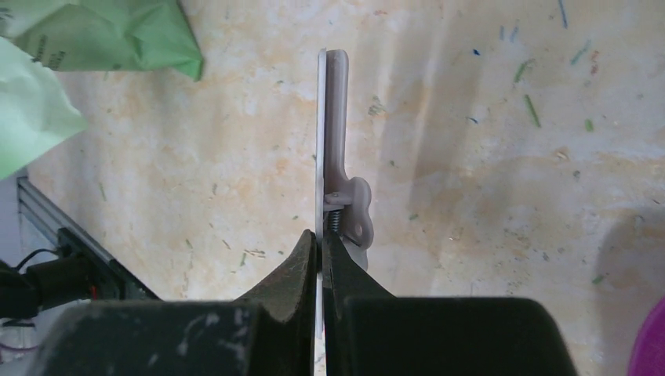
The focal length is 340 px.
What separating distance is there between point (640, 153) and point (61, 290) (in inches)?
23.18

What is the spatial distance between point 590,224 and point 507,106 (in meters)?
0.067

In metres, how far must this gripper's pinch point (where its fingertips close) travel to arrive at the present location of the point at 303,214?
0.105

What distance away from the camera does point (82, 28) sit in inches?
9.97

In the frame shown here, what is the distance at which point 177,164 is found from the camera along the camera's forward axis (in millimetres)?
336

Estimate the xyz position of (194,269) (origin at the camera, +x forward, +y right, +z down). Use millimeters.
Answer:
(344, -141, 81)

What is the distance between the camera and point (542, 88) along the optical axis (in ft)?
0.522

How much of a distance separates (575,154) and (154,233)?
391 millimetres

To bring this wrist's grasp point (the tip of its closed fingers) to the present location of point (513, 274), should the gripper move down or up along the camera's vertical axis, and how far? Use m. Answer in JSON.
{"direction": "down", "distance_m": 0.024}

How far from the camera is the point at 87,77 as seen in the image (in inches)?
16.62

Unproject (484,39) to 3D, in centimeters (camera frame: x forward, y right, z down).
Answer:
(17.0, 7.6, -7.6)

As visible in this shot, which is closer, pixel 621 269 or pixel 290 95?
pixel 621 269

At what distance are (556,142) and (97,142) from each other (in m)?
0.491

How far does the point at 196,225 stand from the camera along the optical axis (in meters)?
0.331

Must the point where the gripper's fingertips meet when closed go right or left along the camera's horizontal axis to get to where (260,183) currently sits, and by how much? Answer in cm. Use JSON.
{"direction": "left", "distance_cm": 5.4}

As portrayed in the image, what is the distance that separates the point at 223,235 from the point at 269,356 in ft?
0.934

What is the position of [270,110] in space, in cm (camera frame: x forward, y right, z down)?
(25.7, -4.8, -6.1)

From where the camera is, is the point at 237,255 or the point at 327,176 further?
the point at 237,255

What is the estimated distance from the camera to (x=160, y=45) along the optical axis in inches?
11.18

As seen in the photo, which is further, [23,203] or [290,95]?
[23,203]

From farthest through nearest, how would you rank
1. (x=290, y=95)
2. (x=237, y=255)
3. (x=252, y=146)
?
(x=237, y=255)
(x=252, y=146)
(x=290, y=95)

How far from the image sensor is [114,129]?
401 mm

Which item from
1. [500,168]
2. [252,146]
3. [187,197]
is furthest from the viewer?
[187,197]

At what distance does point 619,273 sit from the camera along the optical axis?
152 mm

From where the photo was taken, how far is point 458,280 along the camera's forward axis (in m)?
0.194

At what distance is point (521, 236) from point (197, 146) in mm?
272

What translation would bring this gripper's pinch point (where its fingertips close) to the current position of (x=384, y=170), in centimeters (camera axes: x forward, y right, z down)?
(6.2, 3.6, -3.3)
